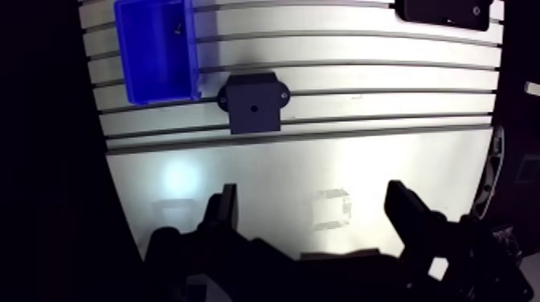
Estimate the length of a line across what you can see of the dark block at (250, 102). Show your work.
Actual size ≈ 11.4 cm
Opposite edges: (219, 105), (289, 100)
Size in the image = √((289 − 219)² + (105 − 100)²) = 70 px
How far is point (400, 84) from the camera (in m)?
0.495
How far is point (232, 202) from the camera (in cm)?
14.5
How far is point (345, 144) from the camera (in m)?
0.532
